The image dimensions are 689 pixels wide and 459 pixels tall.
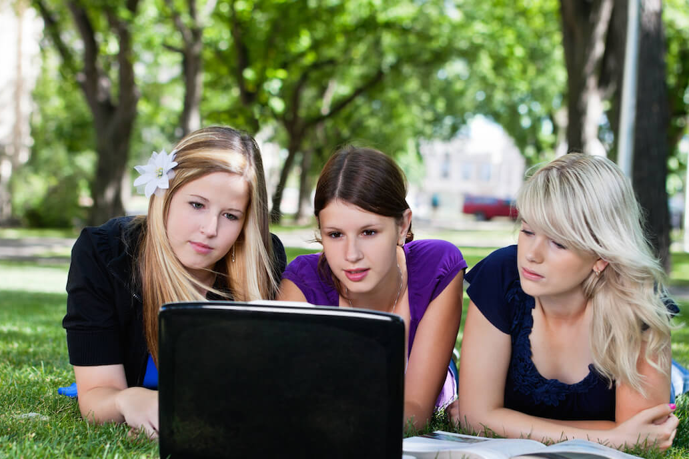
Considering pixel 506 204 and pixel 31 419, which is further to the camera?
pixel 506 204

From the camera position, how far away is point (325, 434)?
2367 mm

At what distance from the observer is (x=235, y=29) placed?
62.8 ft

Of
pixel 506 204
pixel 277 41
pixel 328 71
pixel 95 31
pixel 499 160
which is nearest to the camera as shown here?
pixel 95 31

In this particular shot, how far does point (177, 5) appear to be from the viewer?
2144cm

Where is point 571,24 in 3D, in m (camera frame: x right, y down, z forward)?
(3.38, -3.05, 12.13)

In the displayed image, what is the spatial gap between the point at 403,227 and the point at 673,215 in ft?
144

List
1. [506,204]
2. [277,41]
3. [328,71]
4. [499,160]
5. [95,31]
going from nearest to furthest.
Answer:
[95,31], [277,41], [328,71], [506,204], [499,160]

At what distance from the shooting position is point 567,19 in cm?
1217

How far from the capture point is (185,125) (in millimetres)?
15335

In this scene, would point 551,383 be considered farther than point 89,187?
No

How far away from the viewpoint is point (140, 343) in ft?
11.1

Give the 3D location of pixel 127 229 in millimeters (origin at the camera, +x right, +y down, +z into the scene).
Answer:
(-946, -1, 3490)

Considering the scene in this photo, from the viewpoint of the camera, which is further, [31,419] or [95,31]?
[95,31]

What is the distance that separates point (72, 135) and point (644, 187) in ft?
69.9

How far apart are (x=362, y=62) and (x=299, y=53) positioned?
4.02 meters

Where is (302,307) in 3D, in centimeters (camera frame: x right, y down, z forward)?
(-12, 23, 233)

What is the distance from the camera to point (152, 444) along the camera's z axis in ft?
9.17

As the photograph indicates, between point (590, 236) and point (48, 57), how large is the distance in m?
23.5

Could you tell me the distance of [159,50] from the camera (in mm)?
20602

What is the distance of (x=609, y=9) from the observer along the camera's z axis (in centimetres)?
1192

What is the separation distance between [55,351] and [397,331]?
357 centimetres

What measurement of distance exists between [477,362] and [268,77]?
54.1 feet
